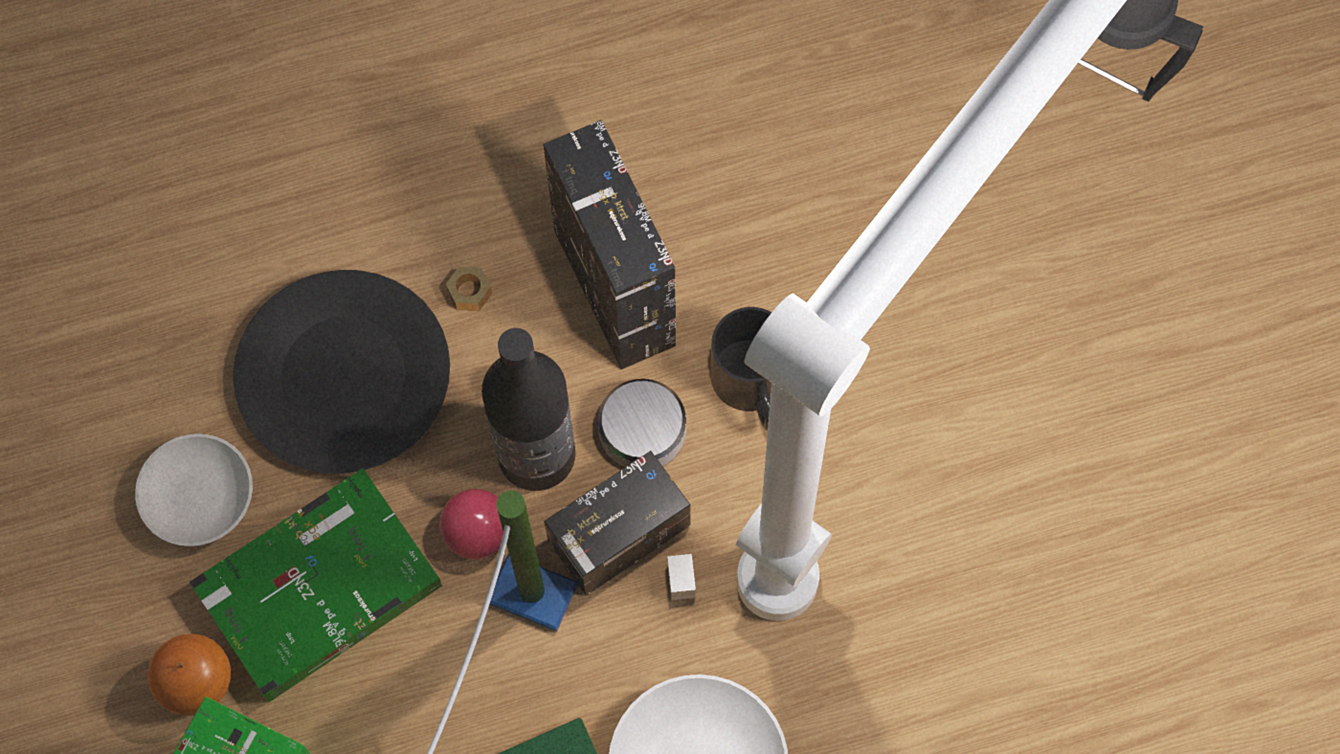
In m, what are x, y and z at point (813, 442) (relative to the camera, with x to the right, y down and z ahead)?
(0.106, 0.048, 1.675)

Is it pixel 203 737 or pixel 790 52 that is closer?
pixel 203 737

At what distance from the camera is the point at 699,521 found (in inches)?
85.75

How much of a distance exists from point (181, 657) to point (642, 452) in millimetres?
468

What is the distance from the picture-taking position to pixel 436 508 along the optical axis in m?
2.184

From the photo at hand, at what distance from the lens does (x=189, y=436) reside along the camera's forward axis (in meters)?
2.180

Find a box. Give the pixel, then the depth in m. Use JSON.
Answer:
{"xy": [612, 244], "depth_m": 2.055}

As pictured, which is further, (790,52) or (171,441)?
(790,52)

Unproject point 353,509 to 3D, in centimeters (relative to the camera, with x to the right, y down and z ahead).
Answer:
(-30.0, 12.6, 215.2)

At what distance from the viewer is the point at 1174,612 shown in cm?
214.6

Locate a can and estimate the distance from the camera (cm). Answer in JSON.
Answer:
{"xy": [641, 422], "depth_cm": 217.5}

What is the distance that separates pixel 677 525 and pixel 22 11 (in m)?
0.887

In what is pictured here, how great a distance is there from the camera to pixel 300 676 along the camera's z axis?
2111 millimetres

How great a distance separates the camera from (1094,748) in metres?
2.103

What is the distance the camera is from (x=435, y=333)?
2228 mm

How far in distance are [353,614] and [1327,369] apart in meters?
0.973

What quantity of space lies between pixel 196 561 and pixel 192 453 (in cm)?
10.6

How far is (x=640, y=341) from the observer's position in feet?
7.156

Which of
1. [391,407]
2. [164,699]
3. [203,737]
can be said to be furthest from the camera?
[391,407]
